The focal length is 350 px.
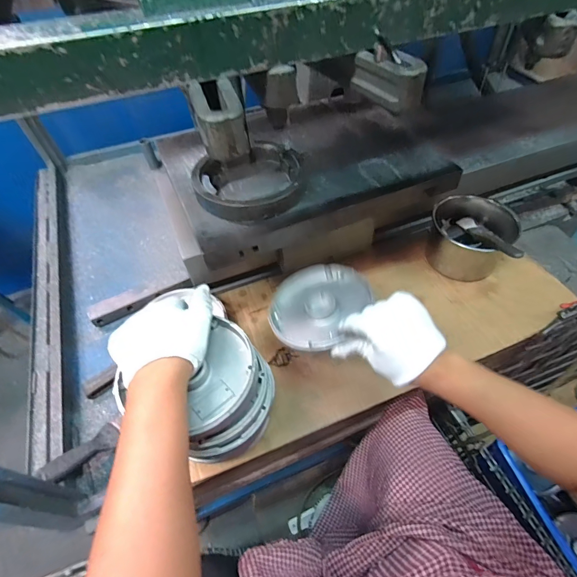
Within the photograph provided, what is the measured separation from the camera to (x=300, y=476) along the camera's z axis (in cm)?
101.7

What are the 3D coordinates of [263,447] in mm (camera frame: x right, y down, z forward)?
(-31, 218, 450)

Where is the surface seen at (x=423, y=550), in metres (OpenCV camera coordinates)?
(0.179, 0.347, 0.407)

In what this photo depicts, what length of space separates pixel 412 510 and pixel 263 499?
0.671 meters

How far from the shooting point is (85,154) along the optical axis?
4.060 feet

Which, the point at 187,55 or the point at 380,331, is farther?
the point at 380,331

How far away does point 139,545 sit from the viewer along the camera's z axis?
23.1 centimetres

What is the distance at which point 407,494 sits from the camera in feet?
1.623

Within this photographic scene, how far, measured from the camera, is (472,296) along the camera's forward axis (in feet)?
1.970

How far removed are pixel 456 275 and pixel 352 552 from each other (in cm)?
49.2

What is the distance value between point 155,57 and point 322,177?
33.5 centimetres

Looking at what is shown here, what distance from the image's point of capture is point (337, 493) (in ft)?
2.256

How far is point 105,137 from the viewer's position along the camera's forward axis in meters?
1.346

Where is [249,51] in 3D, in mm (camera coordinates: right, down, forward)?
(-25, -164, 266)

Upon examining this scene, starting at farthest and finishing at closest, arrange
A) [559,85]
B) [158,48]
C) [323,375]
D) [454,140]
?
[559,85], [454,140], [323,375], [158,48]

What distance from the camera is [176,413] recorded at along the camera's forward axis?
0.300 metres

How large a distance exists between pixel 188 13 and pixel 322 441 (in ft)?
2.221

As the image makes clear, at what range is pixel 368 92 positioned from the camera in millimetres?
299

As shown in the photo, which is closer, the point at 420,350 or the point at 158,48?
the point at 158,48

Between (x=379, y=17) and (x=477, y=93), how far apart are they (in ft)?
3.760

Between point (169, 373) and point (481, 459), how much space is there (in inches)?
30.74

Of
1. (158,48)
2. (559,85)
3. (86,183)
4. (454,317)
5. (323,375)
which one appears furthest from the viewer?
(86,183)

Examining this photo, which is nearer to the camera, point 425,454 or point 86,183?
point 425,454
